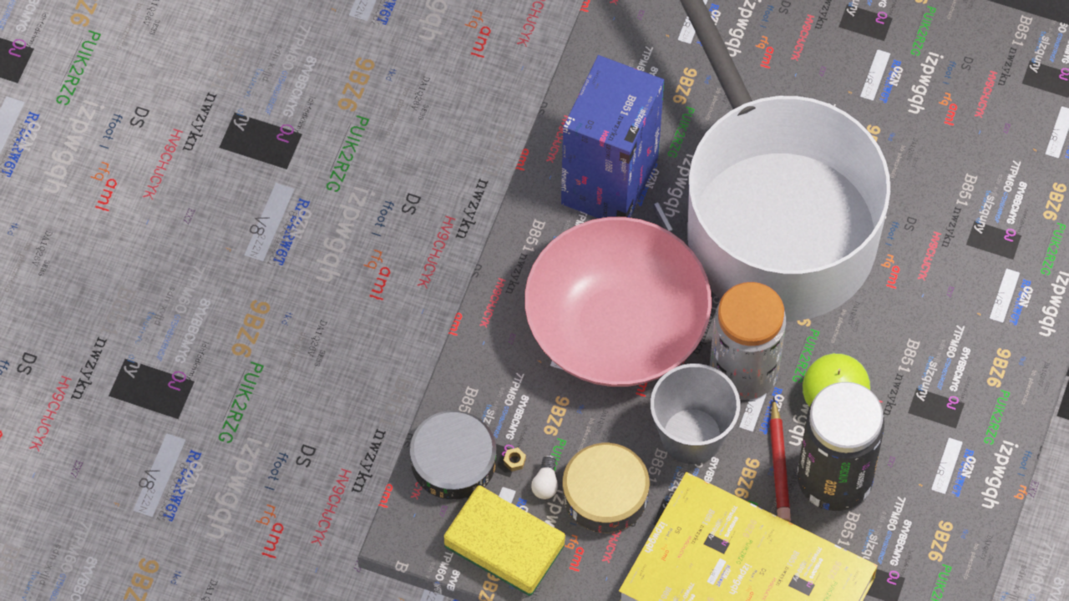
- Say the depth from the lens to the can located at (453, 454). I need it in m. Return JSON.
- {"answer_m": 3.89}
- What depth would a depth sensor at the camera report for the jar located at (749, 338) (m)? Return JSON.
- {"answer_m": 3.83}
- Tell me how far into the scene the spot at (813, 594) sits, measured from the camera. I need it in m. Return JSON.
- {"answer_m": 3.83}
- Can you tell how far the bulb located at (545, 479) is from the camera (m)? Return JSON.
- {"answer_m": 3.89}
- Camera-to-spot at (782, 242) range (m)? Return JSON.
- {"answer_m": 4.03}
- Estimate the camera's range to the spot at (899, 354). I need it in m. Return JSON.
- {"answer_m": 3.98}
